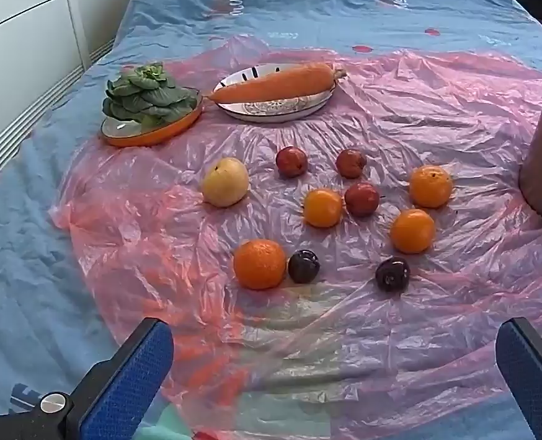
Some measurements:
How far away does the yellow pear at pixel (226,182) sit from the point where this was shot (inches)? 15 inches
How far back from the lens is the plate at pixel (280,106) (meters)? 0.54 meters
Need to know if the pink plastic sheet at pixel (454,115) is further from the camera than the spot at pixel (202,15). no
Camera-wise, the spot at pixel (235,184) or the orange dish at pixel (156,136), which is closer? the spot at pixel (235,184)
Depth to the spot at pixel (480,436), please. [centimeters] 19 centimeters
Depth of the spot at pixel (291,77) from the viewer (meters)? 0.54 meters
